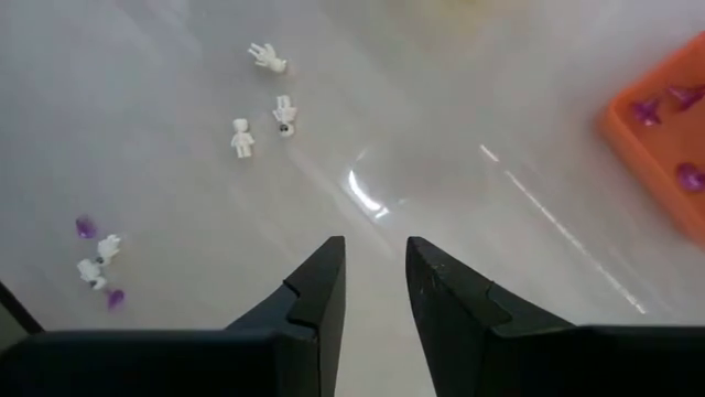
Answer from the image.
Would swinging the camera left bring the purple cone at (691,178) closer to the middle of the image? no
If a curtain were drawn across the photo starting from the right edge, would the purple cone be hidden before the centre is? yes
